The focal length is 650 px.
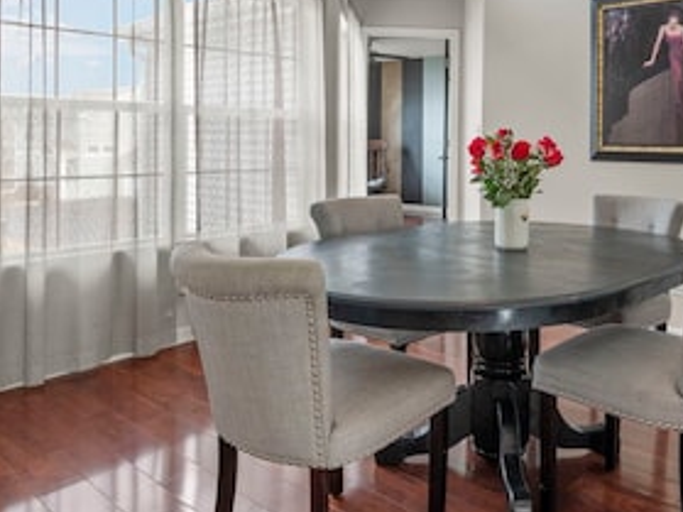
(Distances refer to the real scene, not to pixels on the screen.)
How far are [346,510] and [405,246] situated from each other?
0.92 metres

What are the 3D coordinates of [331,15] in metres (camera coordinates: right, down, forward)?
(-0.05, -1.76, 4.59)

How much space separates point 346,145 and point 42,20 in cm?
245

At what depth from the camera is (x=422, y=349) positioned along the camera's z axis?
3.90 m

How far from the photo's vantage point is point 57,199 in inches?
141

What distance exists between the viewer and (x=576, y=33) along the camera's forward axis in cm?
387

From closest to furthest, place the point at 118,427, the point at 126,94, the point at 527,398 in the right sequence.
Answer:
1. the point at 527,398
2. the point at 118,427
3. the point at 126,94

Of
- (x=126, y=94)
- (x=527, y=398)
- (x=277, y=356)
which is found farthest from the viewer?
(x=126, y=94)

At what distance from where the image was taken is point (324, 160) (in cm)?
476

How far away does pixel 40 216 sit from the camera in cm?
354

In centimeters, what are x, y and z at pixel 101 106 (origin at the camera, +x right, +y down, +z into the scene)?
(-122, -82, 364)

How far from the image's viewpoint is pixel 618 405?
1.84 meters

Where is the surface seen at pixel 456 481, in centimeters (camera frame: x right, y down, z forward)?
(43, 78, 241)

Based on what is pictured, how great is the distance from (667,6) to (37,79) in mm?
3414

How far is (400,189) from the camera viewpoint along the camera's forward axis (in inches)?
357

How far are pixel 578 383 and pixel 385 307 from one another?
2.24 feet

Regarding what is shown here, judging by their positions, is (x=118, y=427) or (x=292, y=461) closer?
(x=292, y=461)

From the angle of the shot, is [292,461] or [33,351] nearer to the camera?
[292,461]

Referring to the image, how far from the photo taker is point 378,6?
17.3 feet

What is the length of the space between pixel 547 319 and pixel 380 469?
110 cm

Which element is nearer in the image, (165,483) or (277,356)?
(277,356)

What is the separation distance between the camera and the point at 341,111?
5144 millimetres

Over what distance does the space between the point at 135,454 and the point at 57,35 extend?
206 centimetres
